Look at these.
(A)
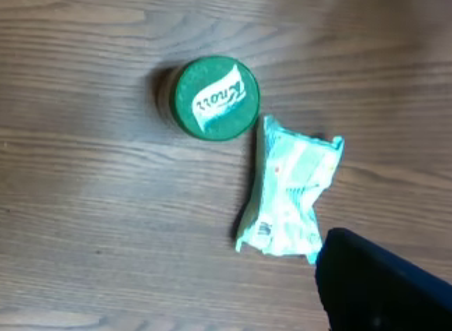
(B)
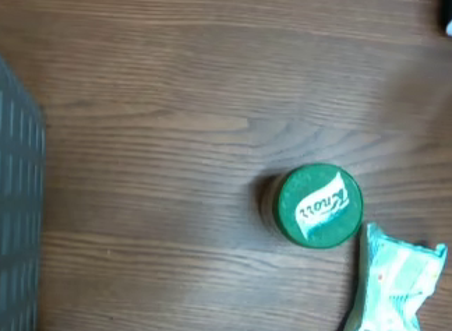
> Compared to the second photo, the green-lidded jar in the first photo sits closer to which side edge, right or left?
Left
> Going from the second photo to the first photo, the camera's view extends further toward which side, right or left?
Right
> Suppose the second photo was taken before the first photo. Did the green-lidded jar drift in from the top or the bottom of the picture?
The bottom
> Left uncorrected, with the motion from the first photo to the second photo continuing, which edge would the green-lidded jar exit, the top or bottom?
Bottom
